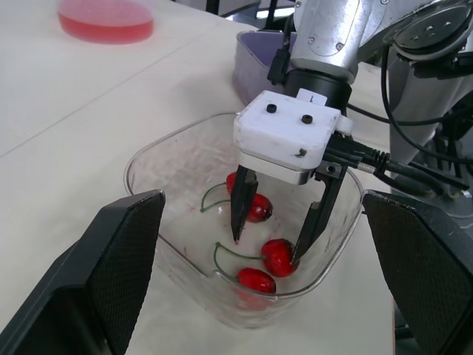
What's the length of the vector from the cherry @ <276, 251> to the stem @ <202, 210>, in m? ~0.081 m
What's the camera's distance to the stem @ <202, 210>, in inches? ~10.8 in
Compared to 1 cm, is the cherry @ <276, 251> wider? yes
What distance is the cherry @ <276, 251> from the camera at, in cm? ~23.5 cm
